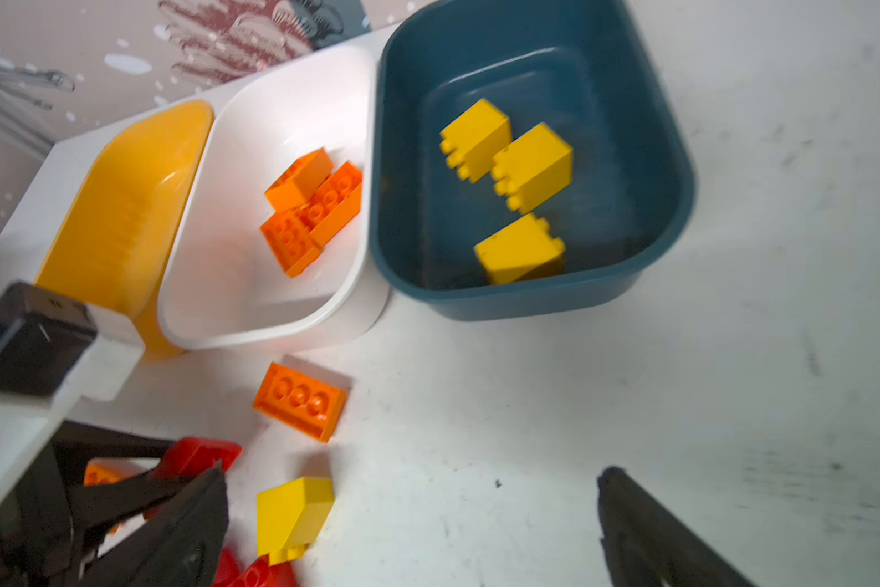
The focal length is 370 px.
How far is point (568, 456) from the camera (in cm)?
19.7
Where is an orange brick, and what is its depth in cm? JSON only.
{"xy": [301, 401], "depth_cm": 25.8}
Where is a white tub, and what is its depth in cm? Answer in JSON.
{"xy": [231, 300], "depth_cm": 31.6}
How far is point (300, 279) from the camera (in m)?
0.310
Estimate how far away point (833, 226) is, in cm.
19.8
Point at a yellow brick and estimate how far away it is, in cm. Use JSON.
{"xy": [534, 163], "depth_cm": 23.9}
